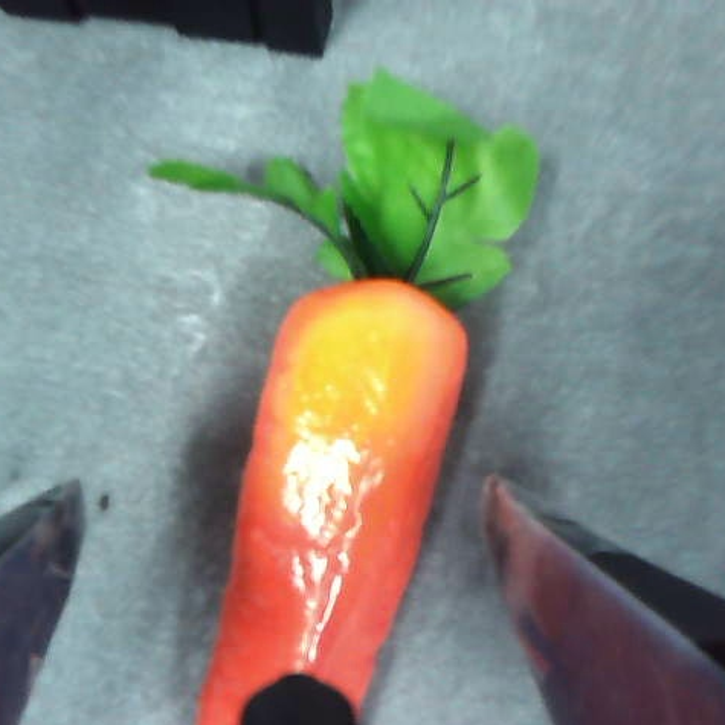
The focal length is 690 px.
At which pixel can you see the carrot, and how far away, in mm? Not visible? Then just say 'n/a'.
(342, 475), 124 millimeters
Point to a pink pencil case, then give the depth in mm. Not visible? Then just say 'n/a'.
n/a
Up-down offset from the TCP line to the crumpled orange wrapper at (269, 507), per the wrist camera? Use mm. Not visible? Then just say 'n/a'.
n/a
